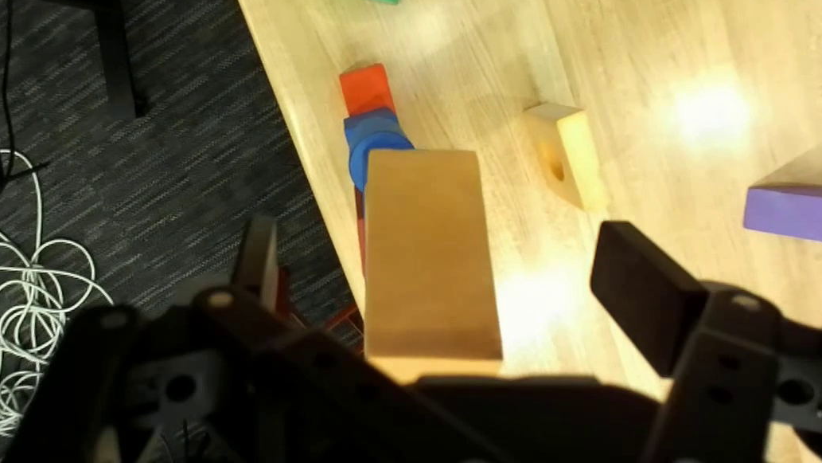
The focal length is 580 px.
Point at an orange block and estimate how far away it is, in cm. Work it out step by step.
Position in the image: (363, 83)
Endpoints: (344, 98), (388, 87)
Size in the image = sqrt((388 - 344)^2 + (98 - 87)^2) = 45 px
Real size ≈ 3.6 cm
Depth = focal length * real size / size in the image = 580 * 3.6 / 45 = 46.4 cm
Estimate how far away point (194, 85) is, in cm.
145.1
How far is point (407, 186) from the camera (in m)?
0.190
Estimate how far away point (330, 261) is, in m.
1.541
